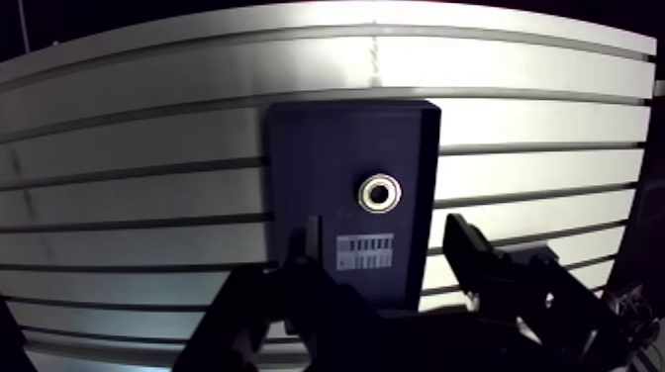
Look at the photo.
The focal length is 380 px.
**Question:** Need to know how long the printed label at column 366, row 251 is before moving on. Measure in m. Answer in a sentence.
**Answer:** My estimate is 0.050 m.

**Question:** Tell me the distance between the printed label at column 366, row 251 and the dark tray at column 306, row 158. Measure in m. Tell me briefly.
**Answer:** approx 0.101 m

